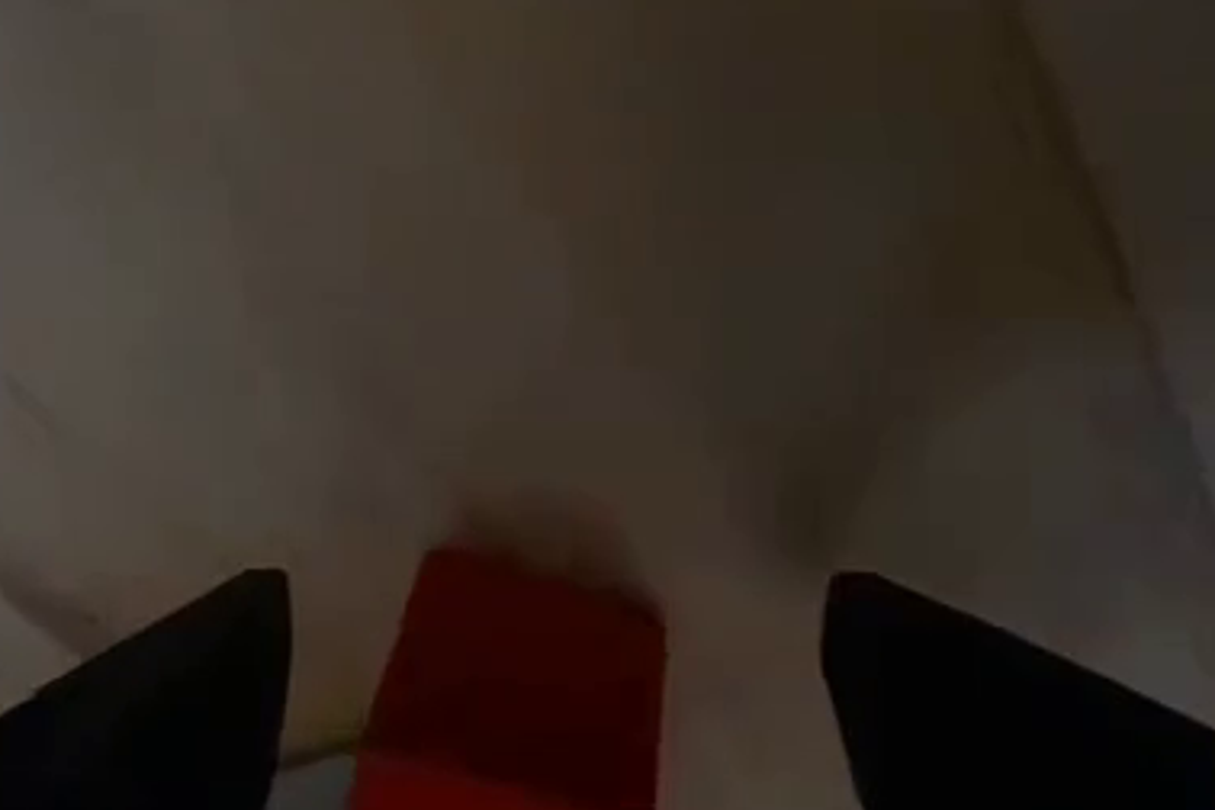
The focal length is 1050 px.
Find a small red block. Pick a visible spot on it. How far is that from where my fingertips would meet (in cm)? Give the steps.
Where the fingertips would meet: at (569, 626), depth ~ 11.0 cm
Small red block: at (509, 740), depth ~ 10.5 cm
Ahead = object depth - fingertip depth = 10.5 - 11.0 = -0.5 cm
Right of the fingertips ~ -0.6 cm
Down from the fingertips ~ 1.1 cm
Total distance = sqrt(ahead**2 + right**2 + down**2) = sqrt((-0.5)**2 + (-0.6)**2 + 1.1**2) = 1.3 cm
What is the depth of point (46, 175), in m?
0.105
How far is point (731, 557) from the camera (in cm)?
11.8
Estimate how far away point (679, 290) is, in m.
0.100
